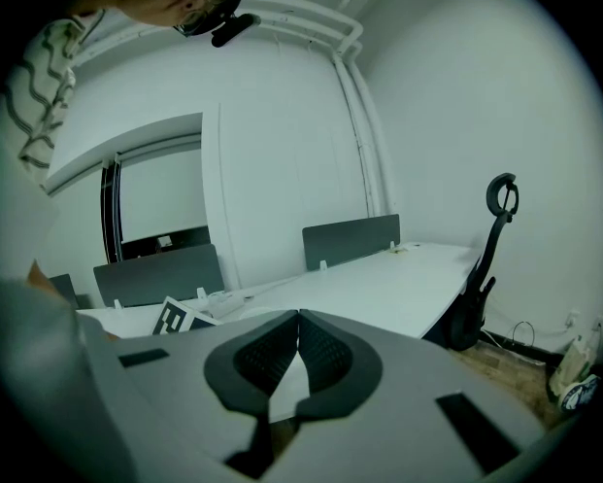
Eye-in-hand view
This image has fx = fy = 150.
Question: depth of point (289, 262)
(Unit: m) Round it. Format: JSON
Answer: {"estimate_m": 0.85}

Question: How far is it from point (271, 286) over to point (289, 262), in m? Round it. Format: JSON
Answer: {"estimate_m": 0.20}

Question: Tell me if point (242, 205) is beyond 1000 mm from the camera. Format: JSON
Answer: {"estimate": false}

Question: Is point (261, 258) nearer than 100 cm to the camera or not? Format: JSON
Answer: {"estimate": true}

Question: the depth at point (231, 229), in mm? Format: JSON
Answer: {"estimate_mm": 720}

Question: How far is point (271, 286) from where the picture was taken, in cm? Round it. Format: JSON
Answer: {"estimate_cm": 69}

